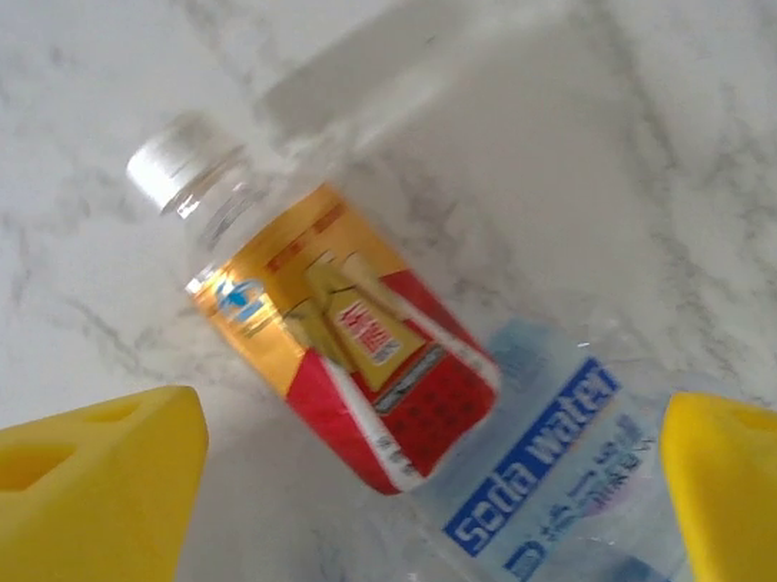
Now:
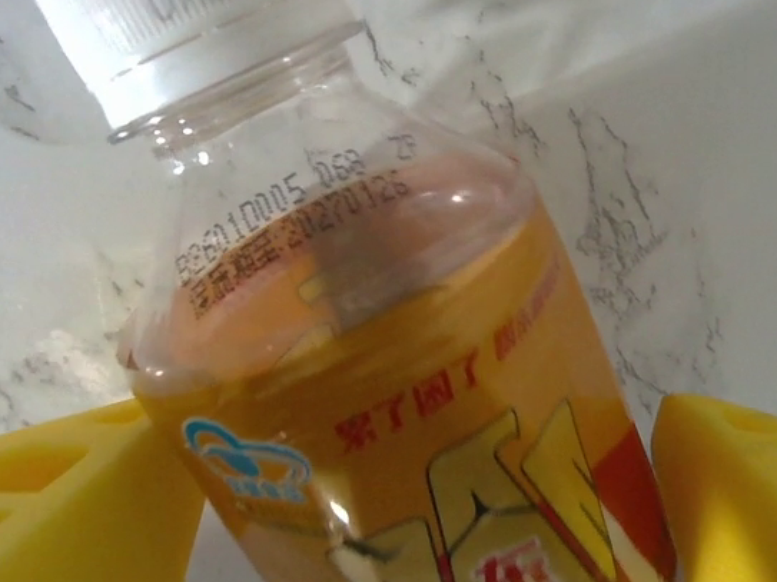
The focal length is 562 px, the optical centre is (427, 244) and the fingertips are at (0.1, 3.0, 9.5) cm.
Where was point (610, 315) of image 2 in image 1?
[441, 252]
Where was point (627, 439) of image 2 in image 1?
[405, 273]
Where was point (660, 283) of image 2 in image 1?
[464, 229]
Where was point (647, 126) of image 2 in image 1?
[423, 151]
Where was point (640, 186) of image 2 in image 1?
[432, 180]
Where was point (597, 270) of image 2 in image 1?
[423, 229]
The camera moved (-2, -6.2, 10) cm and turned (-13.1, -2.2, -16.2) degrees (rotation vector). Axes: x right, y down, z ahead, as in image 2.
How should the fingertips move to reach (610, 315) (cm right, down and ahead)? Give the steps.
Same point in image 1: (441, 252)
Lens distortion: small
Without the rotation = (441, 252) rotated by (13.1, 2.2, 16.2) degrees = (479, 130)
Disparity in y = 130 - 315 = -185 px
Pixels from centre = 130 - 244 = -114 px
Depth = (focal length * move down - pixels from centre * move ahead) / disparity = (562 * (-6.2) - (-114) * 10) / (-185) = (-3484.4 - (-1140)) / (-185) = -2344.4 / (-185) = 12.7 cm
Right of the camera = (x - centre x) * depth / focal length = (610 - 427) * 12.7 / 562 = 4.1 cm
Down from the camera = (y - centre y) * depth / focal length = (315 - 244) * 12.7 / 562 = 1.6 cm
Offset = (right, down, depth) - fingertips = (4.1, 1.6, 12.7) - (0.1, 3.0, 9.5) = (4.0, -1.4, 3.2) cm
Between the fingers? no
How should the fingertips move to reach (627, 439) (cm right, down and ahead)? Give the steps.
Same point in image 1: (405, 273)
Lens distortion: small
Without the rotation = (405, 273) rotated by (13.1, 2.2, 16.2) degrees = (437, 141)
Disparity in y = 141 - 439 = -298 px
Pixels from centre = 141 - 244 = -103 px
Depth = (focal length * move down - pixels from centre * move ahead) / disparity = (562 * (-6.2) - (-103) * 10) / (-298) = (-3484.4 - (-1030)) / (-298) = -2454.4 / (-298) = 8.2 cm
Right of the camera = (x - centre x) * depth / focal length = (627 - 427) * 8.2 / 562 = 2.9 cm
Down from the camera = (y - centre y) * depth / focal length = (439 - 244) * 8.2 / 562 = 2.8 cm
Offset = (right, down, depth) - fingertips = (2.9, 2.8, 8.2) - (0.1, 3.0, 9.5) = (2.8, -0.2, -1.3) cm
Between the fingers? maybe
